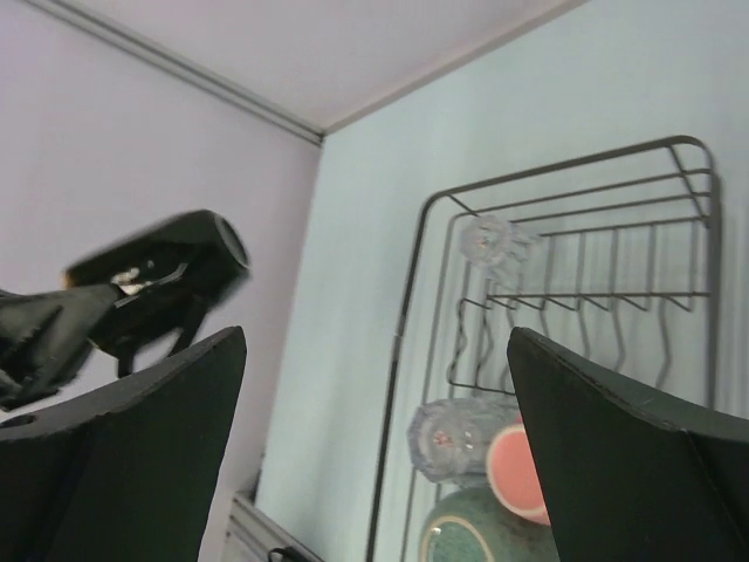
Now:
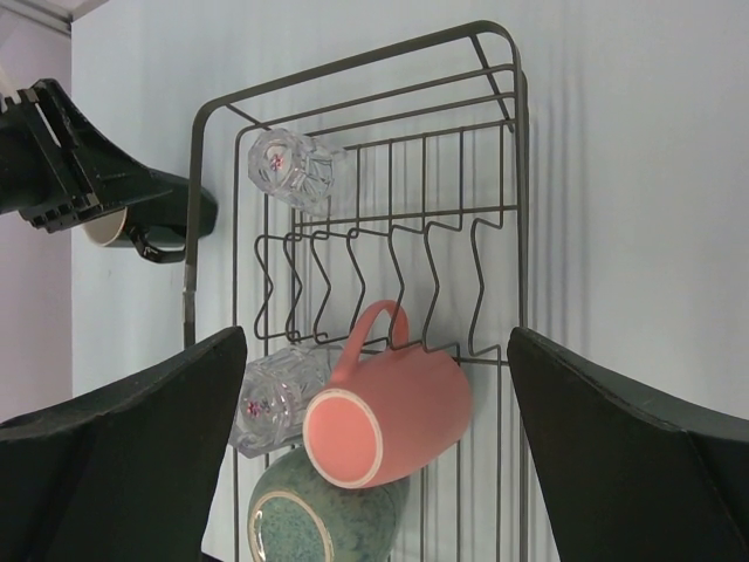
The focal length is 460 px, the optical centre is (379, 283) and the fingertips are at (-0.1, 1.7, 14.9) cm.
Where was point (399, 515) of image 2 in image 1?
out of view
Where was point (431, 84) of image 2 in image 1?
[625, 184]
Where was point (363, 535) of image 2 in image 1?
out of view
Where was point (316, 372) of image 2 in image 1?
[498, 419]
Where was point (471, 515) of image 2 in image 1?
out of view
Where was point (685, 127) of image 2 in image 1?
out of view
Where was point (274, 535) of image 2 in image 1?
[443, 559]
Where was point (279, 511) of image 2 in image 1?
[451, 535]
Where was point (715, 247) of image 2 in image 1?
out of view
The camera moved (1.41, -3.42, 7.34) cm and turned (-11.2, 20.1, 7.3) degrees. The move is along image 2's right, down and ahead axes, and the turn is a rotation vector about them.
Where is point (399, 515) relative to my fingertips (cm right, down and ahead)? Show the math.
In image 1: out of view, so can't triangulate
Depth ≈ 34.0 cm
Right of the camera ≈ 1.5 cm
Down from the camera ≈ 17.3 cm
Offset = (right, down, depth) - fingertips = (1.5, 17.3, 34.0) - (-0.1, 1.7, 14.9) = (1.6, 15.6, 19.1) cm
Is that point where the fingertips would close? no
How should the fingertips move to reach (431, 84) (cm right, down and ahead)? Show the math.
In image 1: (625, 184)
Lens distortion: small
Without the rotation = (625, 184) rotated by (11.2, -20.1, -7.3) degrees = (434, 81)
Shift in x = 434 - 431 = 3 px, too small to triangulate
Depth ≈ 34.0 cm
Right of the camera = (x - centre x) × depth / focal length = (431 - 379) × 34.0 / 460 = 3.8 cm
Down from the camera = (y - centre y) × depth / focal length = (84 - 283) × 34.0 / 460 = -14.7 cm
Offset = (right, down, depth) - fingertips = (3.8, -14.7, 34.0) - (-0.1, 1.7, 14.9) = (3.9, -16.4, 19.1) cm
Is that point where the fingertips would close? no
